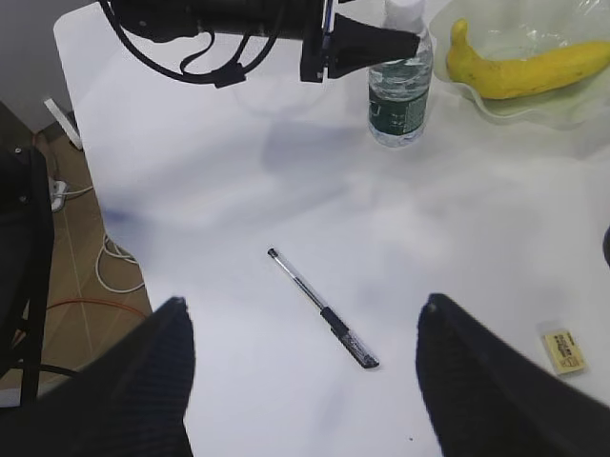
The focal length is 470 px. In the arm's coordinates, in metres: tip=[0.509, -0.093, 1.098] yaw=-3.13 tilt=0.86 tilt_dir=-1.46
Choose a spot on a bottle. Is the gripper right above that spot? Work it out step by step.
Bottle: pixel (398, 90)
Spot straight below the gripper: (335, 389)
Error right in the picture ~ 0.073 m
Error up in the picture ~ 0.260 m
Picture right, in the arm's axes = (cos(yaw), sin(yaw)) = (cos(-3.13), sin(-3.13)) = (-1.000, -0.012)
Picture up, in the arm's axes = (-sin(yaw), cos(yaw)) = (0.012, -1.000)
Move = error right * picture right + error up * picture up = 0.073 * (-1.000, -0.012) + 0.260 * (0.012, -1.000) = (-0.070, -0.261) m
New position = tip + move = (0.509, -0.093) + (-0.070, -0.261) = (0.439, -0.354) m
Length of the move = sqrt((-0.070)**2 + (-0.261)**2) = 0.270 m
Lined up (within 0.02 m)? 0.270 >= 0.02, so no
